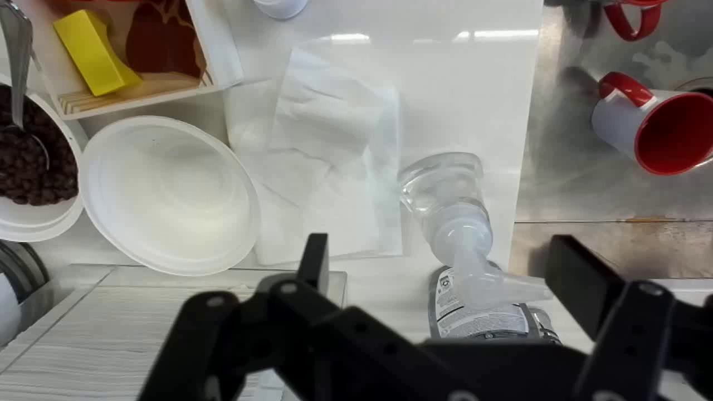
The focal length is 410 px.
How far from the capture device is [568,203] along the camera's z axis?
578 millimetres

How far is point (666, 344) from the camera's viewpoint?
8.7 centimetres

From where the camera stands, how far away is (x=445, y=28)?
0.335 m

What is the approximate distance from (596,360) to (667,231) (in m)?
0.642

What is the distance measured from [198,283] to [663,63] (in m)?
0.610

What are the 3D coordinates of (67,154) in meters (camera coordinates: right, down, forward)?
(-0.271, -0.044, 0.381)

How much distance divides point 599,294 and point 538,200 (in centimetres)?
48.6

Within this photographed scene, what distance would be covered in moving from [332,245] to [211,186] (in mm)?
133

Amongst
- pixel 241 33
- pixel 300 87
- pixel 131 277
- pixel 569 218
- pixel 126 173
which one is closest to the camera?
pixel 300 87

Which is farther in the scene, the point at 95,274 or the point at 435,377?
the point at 95,274

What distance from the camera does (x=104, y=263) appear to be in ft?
1.464

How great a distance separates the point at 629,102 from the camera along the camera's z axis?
0.454 meters

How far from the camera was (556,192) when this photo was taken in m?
0.572

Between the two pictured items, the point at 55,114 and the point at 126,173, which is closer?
the point at 55,114

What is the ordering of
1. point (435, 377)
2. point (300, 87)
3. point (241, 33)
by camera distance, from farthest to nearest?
point (241, 33) → point (300, 87) → point (435, 377)

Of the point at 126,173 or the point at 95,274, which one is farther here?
the point at 95,274

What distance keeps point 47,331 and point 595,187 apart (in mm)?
662

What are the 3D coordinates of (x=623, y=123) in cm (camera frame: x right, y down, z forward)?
(29.6, -8.8, 45.9)

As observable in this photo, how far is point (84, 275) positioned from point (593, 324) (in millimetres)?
491

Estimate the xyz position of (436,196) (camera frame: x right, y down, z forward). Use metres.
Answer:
(0.061, -0.004, 0.325)

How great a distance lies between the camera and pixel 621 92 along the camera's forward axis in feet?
1.526

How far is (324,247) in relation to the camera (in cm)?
14.4

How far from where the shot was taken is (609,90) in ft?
1.591
